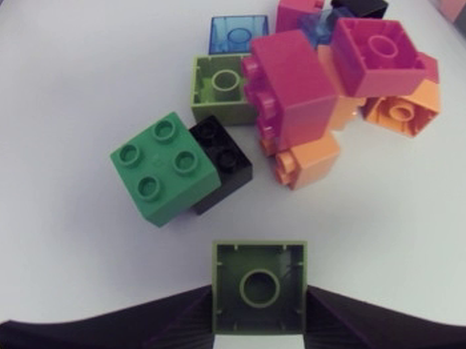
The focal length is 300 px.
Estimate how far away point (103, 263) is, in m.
0.133
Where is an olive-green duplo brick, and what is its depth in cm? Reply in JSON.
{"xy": [258, 287], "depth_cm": 9.6}
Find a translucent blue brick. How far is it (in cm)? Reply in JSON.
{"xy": [236, 29], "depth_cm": 14.2}
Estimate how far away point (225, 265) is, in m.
0.099
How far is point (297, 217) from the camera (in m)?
0.141
